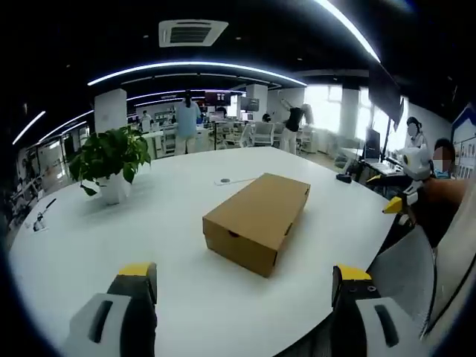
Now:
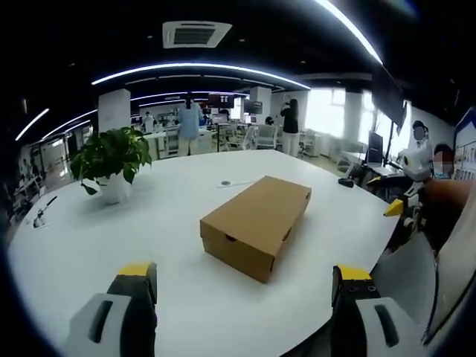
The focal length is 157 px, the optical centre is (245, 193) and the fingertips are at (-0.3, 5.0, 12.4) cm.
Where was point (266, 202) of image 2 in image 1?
[267, 199]
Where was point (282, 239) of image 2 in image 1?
[283, 234]
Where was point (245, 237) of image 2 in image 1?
[248, 233]
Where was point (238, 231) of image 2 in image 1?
[241, 227]
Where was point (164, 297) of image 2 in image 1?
[165, 296]
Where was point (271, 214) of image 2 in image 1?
[272, 210]
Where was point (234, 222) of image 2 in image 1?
[237, 219]
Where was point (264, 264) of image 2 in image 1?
[267, 259]
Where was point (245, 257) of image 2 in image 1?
[248, 252]
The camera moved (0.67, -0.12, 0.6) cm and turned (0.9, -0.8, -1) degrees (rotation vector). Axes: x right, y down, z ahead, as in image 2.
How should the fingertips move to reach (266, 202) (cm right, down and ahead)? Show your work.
Match in image 1: (267, 199)
Lens distortion: small
Corrected for the turn = (267, 199) rotated by (-0.9, 0.8, 1) degrees = (269, 202)
Disparity in x = 269 - 266 = 3 px, too small to triangulate
Depth by eye: about 36.2 cm
Right of the camera = (x - centre x) * depth / focal length = (266 - 245) * 36.2 / 157 = 4.8 cm
Down from the camera = (y - centre y) * depth / focal length = (202 - 193) * 36.2 / 157 = 2.1 cm
From the fingertips = (right, down, depth) - fingertips = (4.8, 2.1, 36.2) - (-0.3, 5.0, 12.4) = (5.1, -2.9, 23.8) cm
Is that point where the fingertips would close? no
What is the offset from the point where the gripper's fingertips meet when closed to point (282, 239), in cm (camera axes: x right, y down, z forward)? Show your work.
Match in image 1: (283, 234)
Lens distortion: small
Corrected for the turn = (283, 234) rotated by (-0.9, 0.8, 1) degrees = (285, 237)
Disparity in x = 285 - 282 = 3 px, too small to triangulate
Depth by eye: about 25.7 cm
Right of the camera: about 6.3 cm
Down from the camera: about 7.8 cm
From the fingertips = (right, down, depth) - fingertips = (6.3, 7.8, 25.7) - (-0.3, 5.0, 12.4) = (6.6, 2.8, 13.3) cm
Is that point where the fingertips would close? no
